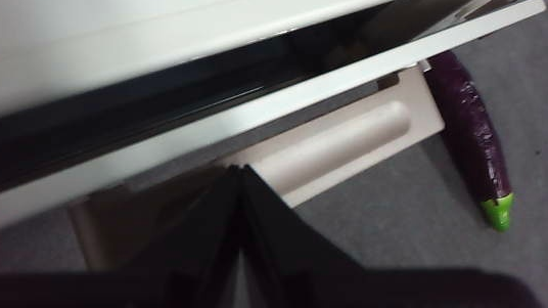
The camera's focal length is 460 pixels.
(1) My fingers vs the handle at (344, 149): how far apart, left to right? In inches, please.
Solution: right by 1.4 in
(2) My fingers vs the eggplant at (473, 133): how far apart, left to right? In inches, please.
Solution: right by 7.4 in
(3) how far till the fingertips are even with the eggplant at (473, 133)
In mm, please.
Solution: 233 mm
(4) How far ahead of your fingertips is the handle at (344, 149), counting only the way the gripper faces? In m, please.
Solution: 0.041 m
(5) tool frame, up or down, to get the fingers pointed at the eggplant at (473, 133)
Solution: down
